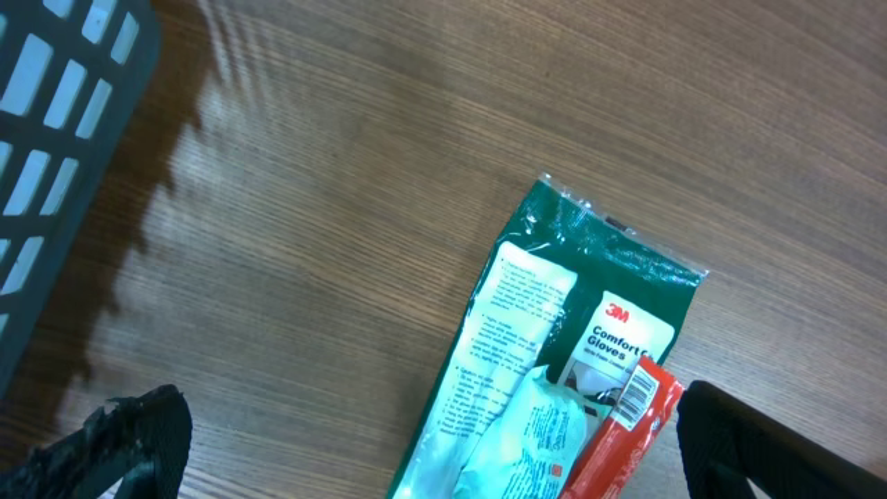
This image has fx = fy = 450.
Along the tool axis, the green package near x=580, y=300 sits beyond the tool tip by 16 centimeters.
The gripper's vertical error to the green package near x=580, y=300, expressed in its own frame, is 7 centimeters down.
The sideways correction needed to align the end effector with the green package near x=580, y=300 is 8 centimeters right.
